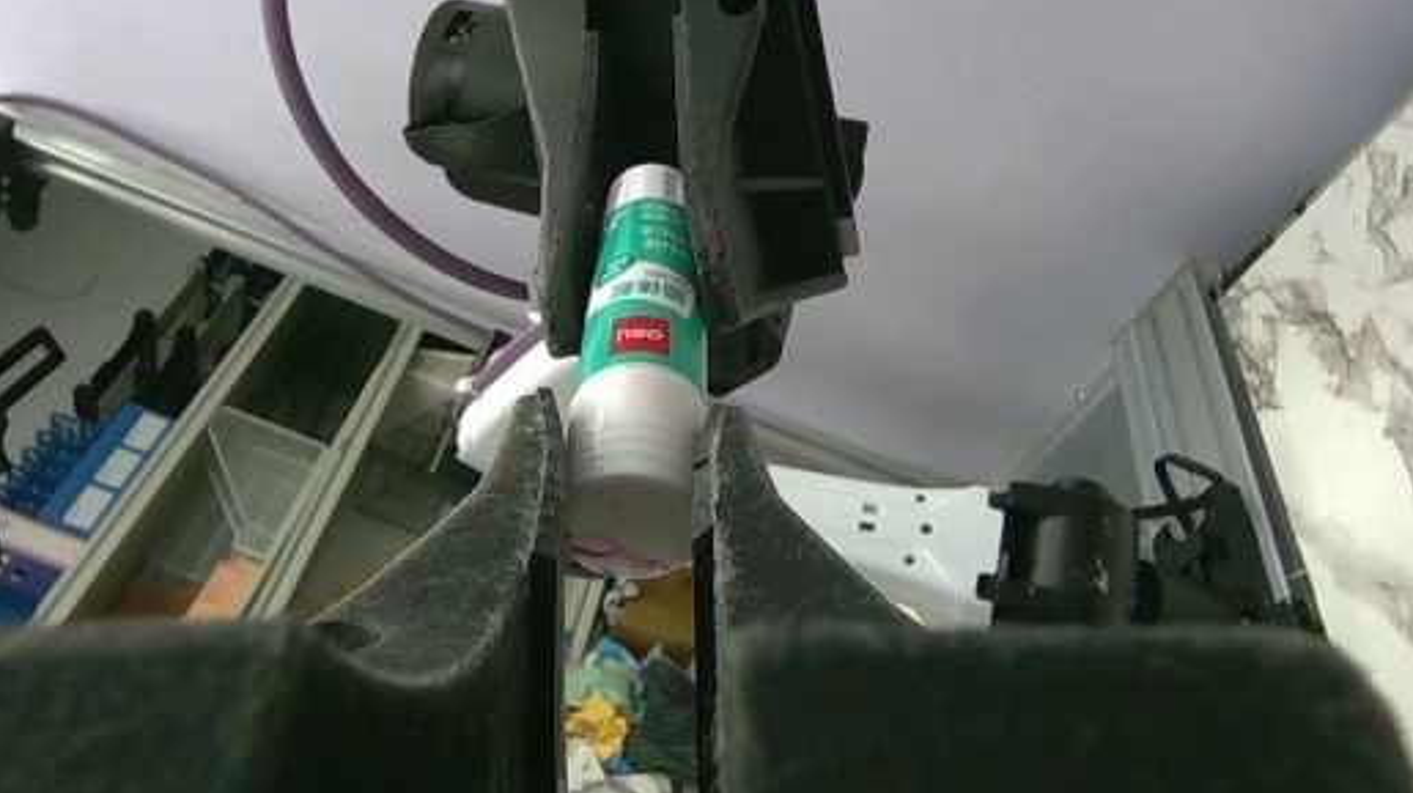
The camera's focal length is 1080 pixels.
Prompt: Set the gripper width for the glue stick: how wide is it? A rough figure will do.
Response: 2 cm.

